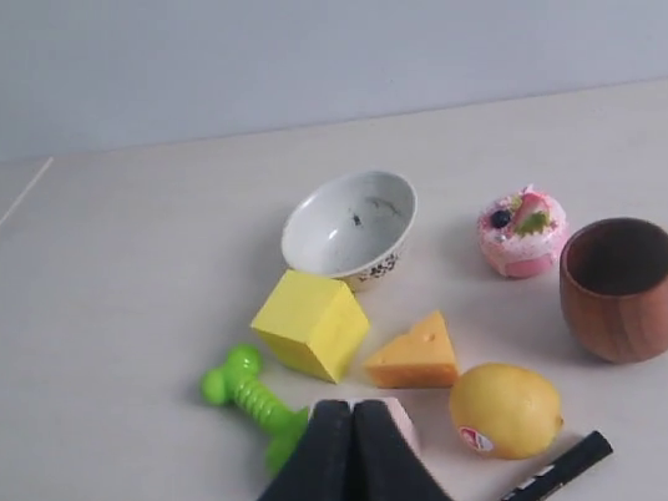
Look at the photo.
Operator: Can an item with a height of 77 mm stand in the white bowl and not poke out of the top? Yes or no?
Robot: No.
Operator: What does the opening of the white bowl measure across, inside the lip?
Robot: About 120 mm.
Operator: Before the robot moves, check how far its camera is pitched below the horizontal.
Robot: About 41 deg.
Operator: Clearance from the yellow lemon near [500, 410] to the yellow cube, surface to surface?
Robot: About 113 mm.
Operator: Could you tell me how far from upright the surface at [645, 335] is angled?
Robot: About 4 deg.
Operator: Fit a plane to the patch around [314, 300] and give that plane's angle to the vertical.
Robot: About 90 deg.
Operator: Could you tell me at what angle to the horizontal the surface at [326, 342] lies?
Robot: About 89 deg.
